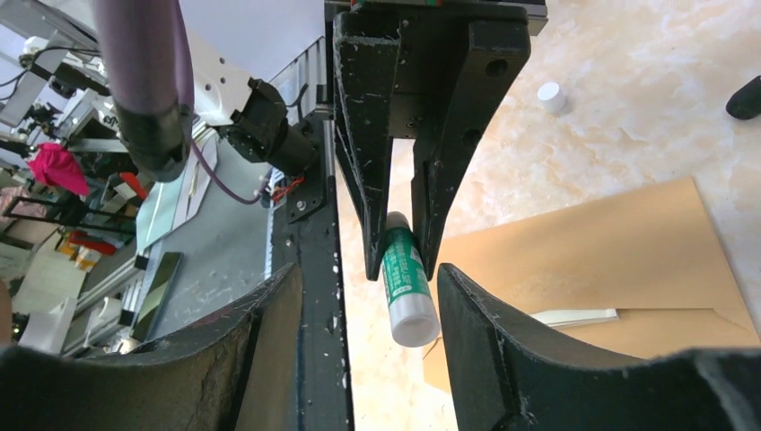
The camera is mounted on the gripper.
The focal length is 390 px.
the glue stick near (415, 327) - width (mm) = 18
farther of the glue stick near (415, 327) and the envelope near (622, 253) = envelope
